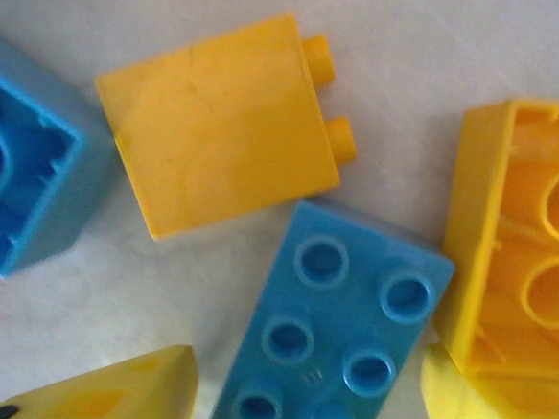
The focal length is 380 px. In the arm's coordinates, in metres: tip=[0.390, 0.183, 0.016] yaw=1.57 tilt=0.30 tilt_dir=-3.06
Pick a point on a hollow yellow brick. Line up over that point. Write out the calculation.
Hollow yellow brick: at (537, 240)
Going straight down, the gripper lands at: (308, 363)
Error right in the image ≈ 0.042 m
Error up in the image ≈ 0.035 m
Image right, in the arm's axes = (cos(yaw), sin(yaw)) = (cos(1.57), sin(1.57)) = (0.001, 1.000)
Image up, in the arm's axes = (-sin(yaw), cos(yaw)) = (-1.000, 0.001)
Move = error right × image right + error up × image up = 0.042 × (0.001, 1.000) + 0.035 × (-1.000, 0.001) = (-0.035, 0.042) m
New position = tip + move = (0.390, 0.183) + (-0.035, 0.042) = (0.355, 0.225) m
Length of the move = √((-0.035)² + 0.042²) = 0.055 m
Lined up before the move (within 0.02 m)? 0.055 ≥ 0.02, so no
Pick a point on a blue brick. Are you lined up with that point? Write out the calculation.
Blue brick: at (331, 360)
Going straight down, the gripper lands at: (308, 363)
Error right in the image ≈ 0.004 m
Error up in the image ≈ 0.011 m
Image right, in the arm's axes = (cos(yaw), sin(yaw)) = (cos(1.57), sin(1.57)) = (0.001, 1.000)
Image up, in the arm's axes = (-sin(yaw), cos(yaw)) = (-1.000, 0.001)
Move = error right × image right + error up × image up = 0.004 × (0.001, 1.000) + 0.011 × (-1.000, 0.001) = (-0.011, 0.004) m
New position = tip + move = (0.390, 0.183) + (-0.011, 0.004) = (0.379, 0.187) m
Length of the move = √((-0.011)² + 0.004²) = 0.012 m
Lined up (within 0.02 m)? 0.012 < 0.02, so yes
